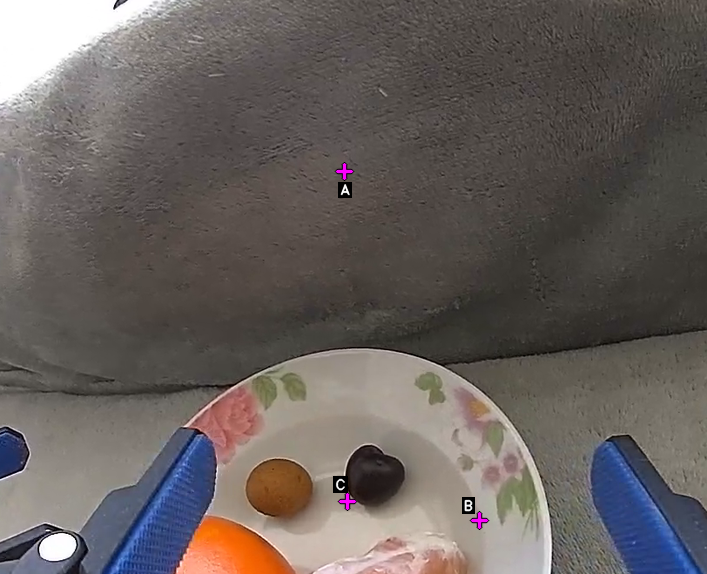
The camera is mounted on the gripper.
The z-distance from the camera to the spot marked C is 21 cm.
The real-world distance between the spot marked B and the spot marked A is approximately 13 cm.
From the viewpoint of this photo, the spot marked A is 18 cm away.
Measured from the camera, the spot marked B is 17 cm away.
